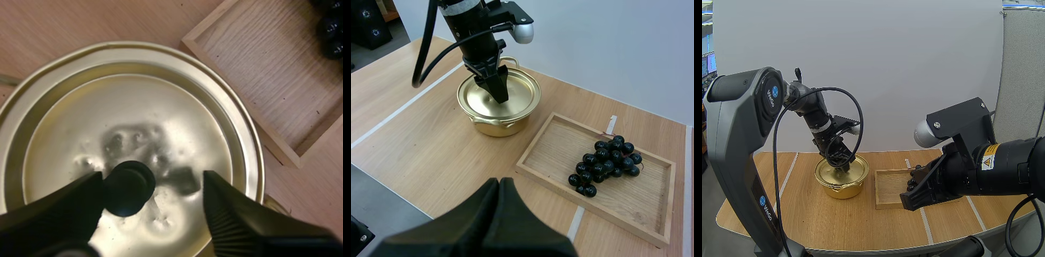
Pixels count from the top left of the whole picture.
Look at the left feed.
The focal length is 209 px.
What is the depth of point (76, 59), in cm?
12.4
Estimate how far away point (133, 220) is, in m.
0.14
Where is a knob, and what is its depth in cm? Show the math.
Location: (128, 187)
Edge pixels: (109, 173), (145, 203)
Size in pixels = sqrt((145 - 109)^2 + (203 - 173)^2) = 47 px
Physical size ≈ 2.6 cm
Distance = focal length * physical size / size in pixels = 209 * 2.6 / 47 = 11.6 cm
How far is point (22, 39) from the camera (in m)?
0.19
